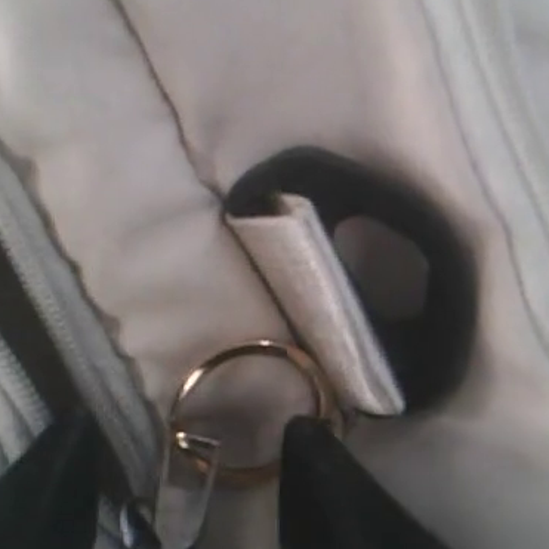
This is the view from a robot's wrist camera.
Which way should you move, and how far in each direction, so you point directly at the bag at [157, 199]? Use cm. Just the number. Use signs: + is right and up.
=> [-0.5, 4.3]
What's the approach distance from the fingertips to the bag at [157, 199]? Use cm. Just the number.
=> 1.1
